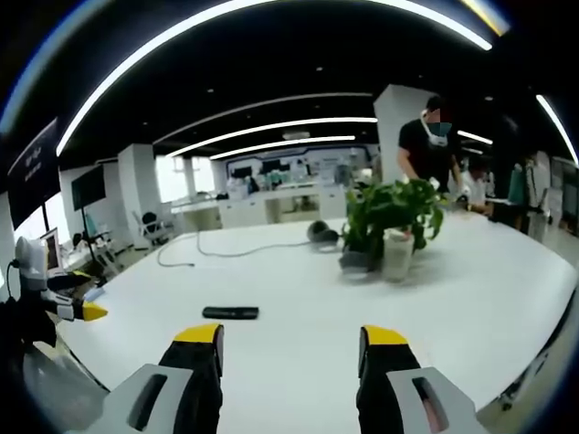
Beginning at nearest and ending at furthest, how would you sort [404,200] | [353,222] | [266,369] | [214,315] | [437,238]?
[266,369], [214,315], [404,200], [353,222], [437,238]

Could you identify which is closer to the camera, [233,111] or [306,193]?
[306,193]

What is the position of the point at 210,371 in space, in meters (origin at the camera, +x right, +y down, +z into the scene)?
(-0.034, 0.064, 0.057)

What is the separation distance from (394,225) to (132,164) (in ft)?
14.131

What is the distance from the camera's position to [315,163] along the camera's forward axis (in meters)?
4.563

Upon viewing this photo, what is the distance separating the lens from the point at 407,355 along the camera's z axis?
6.0cm

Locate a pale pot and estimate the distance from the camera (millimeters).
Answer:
(397,254), 438 millimeters

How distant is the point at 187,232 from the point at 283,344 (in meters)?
3.130

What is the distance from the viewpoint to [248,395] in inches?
7.96

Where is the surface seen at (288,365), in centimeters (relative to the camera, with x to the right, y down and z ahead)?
(-0.2, 25.6, 26.5)

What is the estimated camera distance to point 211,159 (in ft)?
16.123

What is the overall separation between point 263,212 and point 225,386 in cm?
251.9

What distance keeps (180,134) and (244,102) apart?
1.806 m

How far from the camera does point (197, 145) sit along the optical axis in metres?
4.364

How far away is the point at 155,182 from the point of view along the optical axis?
3.503m

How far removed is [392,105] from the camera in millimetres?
2225

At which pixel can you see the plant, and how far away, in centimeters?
(392,210), 47.7 centimeters

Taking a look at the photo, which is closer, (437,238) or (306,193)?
(437,238)

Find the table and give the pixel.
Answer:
[472, 300]

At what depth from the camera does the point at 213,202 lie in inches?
122.87
